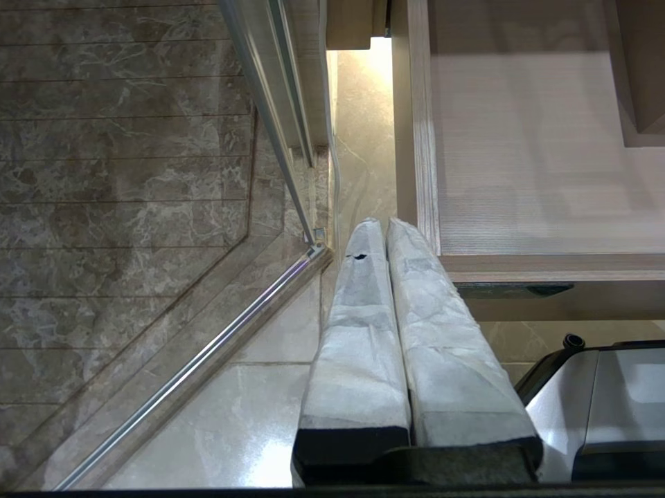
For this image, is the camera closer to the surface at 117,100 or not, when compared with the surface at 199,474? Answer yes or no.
No
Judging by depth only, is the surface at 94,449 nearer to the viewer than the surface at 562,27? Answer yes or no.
No
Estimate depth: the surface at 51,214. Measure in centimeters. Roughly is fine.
From the look of it, the surface at 51,214 is 56 cm from the camera.
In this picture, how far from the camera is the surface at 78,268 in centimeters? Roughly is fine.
The z-distance from the camera to the surface at 78,268 is 54 cm.
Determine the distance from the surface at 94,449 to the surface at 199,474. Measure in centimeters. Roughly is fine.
The actual distance between the surface at 94,449 and the surface at 199,474 is close to 11 cm.
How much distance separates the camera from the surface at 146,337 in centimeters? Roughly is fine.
From where the picture was taken, the surface at 146,337 is about 52 cm away.
